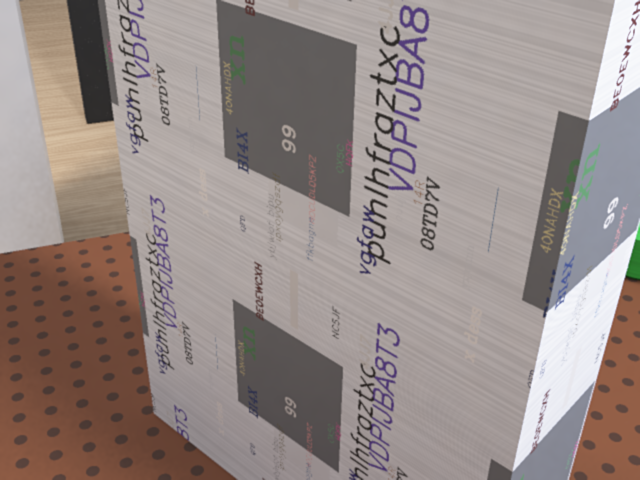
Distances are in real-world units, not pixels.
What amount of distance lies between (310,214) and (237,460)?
15.5 centimetres

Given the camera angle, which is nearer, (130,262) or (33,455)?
(33,455)

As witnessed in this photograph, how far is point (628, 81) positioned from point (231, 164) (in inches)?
5.34

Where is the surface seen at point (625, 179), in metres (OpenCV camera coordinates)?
(0.082, -0.016, 0.218)

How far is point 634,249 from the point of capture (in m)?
0.497

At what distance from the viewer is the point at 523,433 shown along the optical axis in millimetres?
239

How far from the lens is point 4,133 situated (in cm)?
122.9

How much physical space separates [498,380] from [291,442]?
0.120 m

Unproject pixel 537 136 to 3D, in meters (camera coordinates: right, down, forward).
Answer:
(0.051, -0.024, 0.193)

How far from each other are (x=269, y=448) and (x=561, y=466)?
11.9 centimetres

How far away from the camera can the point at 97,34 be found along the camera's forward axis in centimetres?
218.4

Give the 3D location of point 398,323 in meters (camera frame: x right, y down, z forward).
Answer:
(0.024, 0.026, 0.254)

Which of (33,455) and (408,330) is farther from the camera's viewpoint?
(33,455)

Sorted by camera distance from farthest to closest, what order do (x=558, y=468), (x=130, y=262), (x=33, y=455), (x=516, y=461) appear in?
(x=130, y=262), (x=33, y=455), (x=558, y=468), (x=516, y=461)

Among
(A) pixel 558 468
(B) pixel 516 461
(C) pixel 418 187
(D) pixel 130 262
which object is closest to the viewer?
(C) pixel 418 187

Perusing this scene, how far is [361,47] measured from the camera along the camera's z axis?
0.218 m

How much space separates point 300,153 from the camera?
25.3cm

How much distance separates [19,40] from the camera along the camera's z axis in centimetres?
116.5

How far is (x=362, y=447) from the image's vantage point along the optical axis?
296 millimetres

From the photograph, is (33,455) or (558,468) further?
(33,455)

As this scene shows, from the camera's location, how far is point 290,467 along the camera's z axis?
33.8 centimetres

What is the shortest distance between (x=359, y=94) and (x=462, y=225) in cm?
4.6

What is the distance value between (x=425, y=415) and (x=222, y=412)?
12.4cm
